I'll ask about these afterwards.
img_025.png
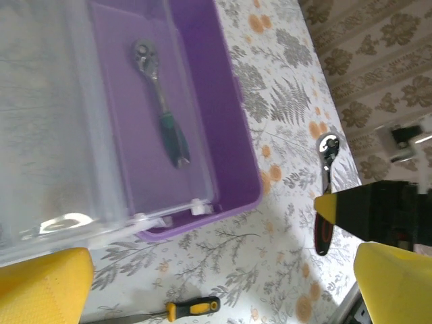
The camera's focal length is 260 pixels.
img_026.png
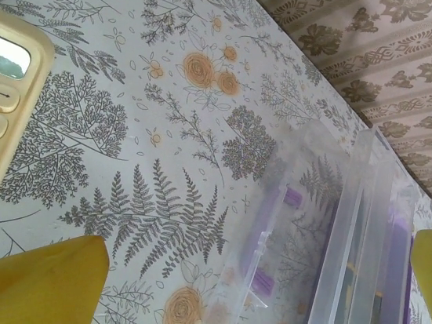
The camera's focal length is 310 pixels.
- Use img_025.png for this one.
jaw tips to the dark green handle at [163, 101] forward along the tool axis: 24.8 centimetres
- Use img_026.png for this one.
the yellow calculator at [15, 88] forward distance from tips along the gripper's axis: 12.1 centimetres
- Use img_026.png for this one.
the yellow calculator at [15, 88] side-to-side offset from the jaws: Left: 15.7 centimetres
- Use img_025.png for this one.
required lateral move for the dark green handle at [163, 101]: Left
